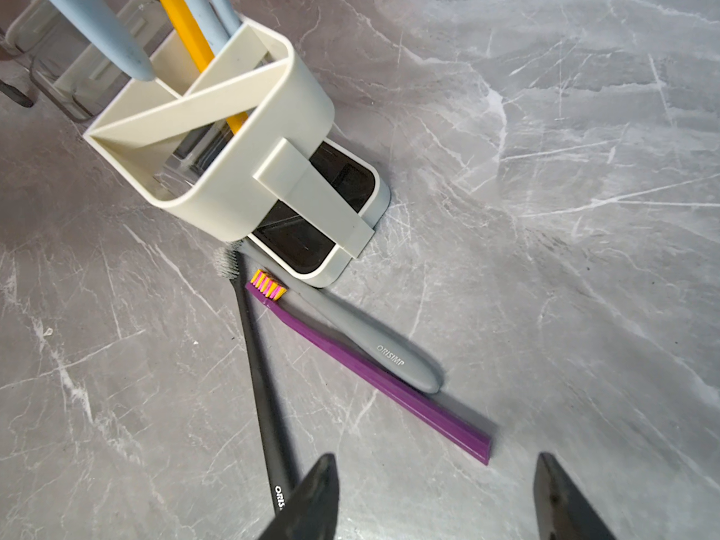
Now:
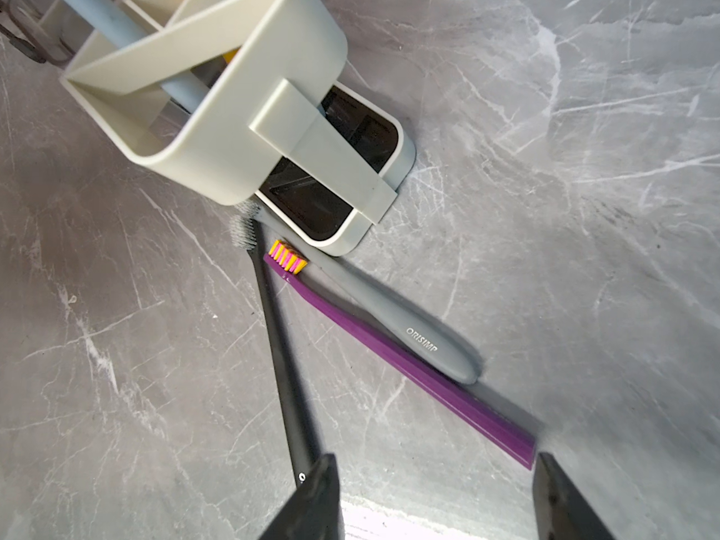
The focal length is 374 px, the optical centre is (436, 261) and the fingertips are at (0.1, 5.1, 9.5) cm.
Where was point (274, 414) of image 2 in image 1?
[252, 433]
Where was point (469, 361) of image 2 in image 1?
[433, 373]
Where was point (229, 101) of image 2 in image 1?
[238, 156]
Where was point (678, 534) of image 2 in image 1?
[612, 514]
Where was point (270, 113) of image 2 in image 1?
[270, 165]
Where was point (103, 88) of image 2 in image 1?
[122, 142]
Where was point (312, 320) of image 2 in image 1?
[290, 342]
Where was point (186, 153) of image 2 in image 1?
[199, 198]
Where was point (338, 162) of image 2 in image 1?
[326, 206]
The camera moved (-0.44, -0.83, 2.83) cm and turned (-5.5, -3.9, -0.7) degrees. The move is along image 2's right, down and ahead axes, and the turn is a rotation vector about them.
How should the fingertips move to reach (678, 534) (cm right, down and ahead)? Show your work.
Match in image 1: (612, 514)
Lens distortion: small
With the camera's turn undone = (612, 514) rotated by (5.5, 3.9, 0.7) degrees = (630, 474)
Parallax in y = 474 - 534 = -60 px
Pixels from centre = 474 - 261 = 213 px
Depth = (focal length * move down - pixels from centre * move ahead) / parallax = (374 * (-0.83) - 213 * 2.83) / (-60) = (-310.42 - 602.79) / (-60) = -913.21 / (-60) = 15.2 cm
Right of the camera ≈ 9.9 cm
Down from the camera ≈ 10.4 cm
From the fingertips = (right, down, depth) - fingertips = (9.9, 10.4, 15.2) - (0.1, 5.1, 9.5) = (9.8, 5.3, 5.7) cm
Is that point where the fingertips would close? no
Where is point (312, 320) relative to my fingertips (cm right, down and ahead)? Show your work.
Match in image 1: (290, 342)
Lens distortion: small, but non-square pixels can throw off triangulation
Depth ≈ 21.9 cm
Right of the camera ≈ -7.2 cm
Down from the camera ≈ 3.2 cm
From the fingertips = (right, down, depth) - fingertips = (-7.2, 3.2, 21.9) - (0.1, 5.1, 9.5) = (-7.3, -1.9, 12.4) cm
Is that point where the fingertips would close? no
